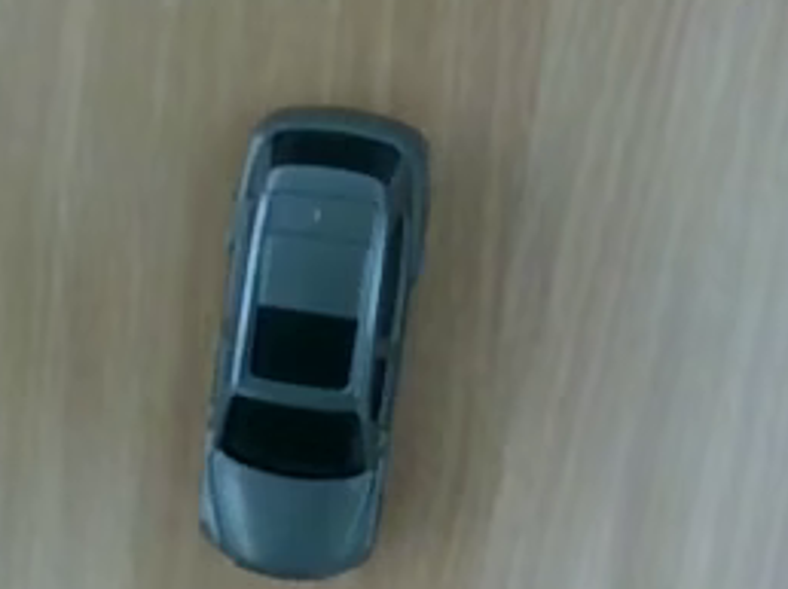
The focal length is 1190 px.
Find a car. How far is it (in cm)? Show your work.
Location: (316, 343)
Edge pixels: (290, 575), (340, 110)
Span in the image = √((340 - 290)² + (575 - 110)²) = 468 px
Actual span ≈ 6.7 cm
Depth = focal length · actual span / span in the image = 1190 · 6.7 / 468 = 17.0 cm
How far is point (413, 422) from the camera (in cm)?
18.3
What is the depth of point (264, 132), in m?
0.167
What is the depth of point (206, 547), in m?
0.186
